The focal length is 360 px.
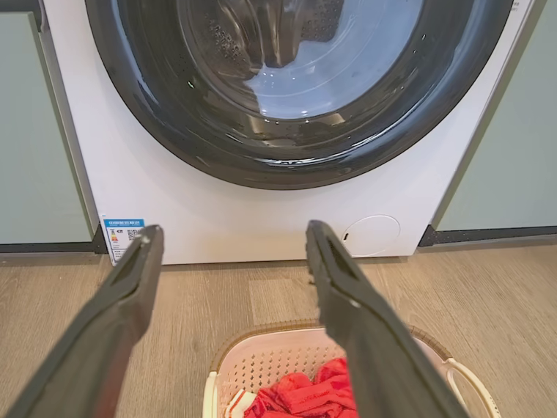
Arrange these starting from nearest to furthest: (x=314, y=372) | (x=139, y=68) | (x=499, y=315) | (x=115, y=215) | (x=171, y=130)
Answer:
(x=139, y=68) → (x=171, y=130) → (x=314, y=372) → (x=115, y=215) → (x=499, y=315)

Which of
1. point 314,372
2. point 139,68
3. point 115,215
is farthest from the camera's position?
point 115,215

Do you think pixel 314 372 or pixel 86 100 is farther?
pixel 314 372

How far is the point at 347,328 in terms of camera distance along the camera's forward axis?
8.1 cm

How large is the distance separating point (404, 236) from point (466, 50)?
37.7 cm

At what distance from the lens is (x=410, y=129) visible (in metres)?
0.523

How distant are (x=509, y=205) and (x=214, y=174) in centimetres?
60.5

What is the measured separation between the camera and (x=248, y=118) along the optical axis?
50.6 centimetres

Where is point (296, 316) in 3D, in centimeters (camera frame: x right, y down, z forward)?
(3.1, 19.4, 67.1)

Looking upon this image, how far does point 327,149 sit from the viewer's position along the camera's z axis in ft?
1.751

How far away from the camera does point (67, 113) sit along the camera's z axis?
46.8 centimetres

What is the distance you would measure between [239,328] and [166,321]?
13.0 centimetres

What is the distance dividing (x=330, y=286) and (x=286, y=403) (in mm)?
465

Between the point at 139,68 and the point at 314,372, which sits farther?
the point at 314,372

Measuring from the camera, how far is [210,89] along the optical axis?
0.476m

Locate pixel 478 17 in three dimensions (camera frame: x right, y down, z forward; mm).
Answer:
(244, -233, 442)

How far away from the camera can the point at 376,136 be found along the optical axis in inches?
20.78

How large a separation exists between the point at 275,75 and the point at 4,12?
1.121 feet

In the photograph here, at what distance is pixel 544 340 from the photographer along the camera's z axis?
701 millimetres

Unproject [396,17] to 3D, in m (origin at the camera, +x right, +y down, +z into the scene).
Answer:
(0.150, -0.246, 0.460)

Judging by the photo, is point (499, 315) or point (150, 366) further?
point (499, 315)

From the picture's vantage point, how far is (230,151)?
51.1 centimetres

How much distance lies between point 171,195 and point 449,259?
62.2 centimetres
